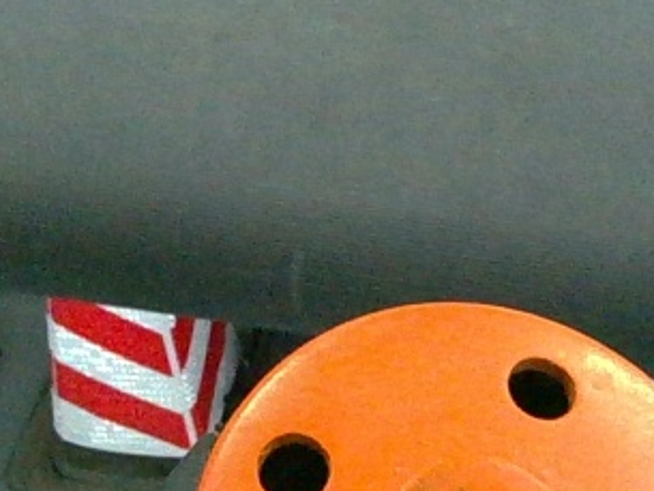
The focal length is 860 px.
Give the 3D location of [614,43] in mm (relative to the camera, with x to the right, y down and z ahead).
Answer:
(165, -115, 491)

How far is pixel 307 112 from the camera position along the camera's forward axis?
0.440 m

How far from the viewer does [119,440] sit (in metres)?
1.065

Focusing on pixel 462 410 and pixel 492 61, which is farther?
pixel 492 61

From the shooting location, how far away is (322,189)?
398mm

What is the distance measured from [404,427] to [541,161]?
36.0 centimetres

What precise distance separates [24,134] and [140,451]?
726 millimetres

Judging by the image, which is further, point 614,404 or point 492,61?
point 492,61

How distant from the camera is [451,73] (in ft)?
1.528

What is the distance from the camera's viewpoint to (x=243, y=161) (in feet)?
1.350

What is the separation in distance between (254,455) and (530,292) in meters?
0.324

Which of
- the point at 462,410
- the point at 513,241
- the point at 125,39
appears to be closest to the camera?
the point at 462,410

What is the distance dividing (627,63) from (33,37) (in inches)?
13.26

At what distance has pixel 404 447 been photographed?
0.222 ft

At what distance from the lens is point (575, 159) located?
0.412 metres

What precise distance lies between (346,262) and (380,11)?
19.7 centimetres

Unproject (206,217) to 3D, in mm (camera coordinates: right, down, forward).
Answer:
(-55, -13, 396)

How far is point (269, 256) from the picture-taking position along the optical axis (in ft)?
1.285

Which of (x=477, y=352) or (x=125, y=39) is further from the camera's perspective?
(x=125, y=39)

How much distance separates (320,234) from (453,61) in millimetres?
149

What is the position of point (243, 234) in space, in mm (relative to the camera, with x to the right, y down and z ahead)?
(-38, -5, 393)

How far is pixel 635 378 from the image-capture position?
0.235ft

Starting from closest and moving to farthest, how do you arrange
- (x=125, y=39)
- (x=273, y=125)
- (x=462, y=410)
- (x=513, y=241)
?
(x=462, y=410), (x=513, y=241), (x=273, y=125), (x=125, y=39)
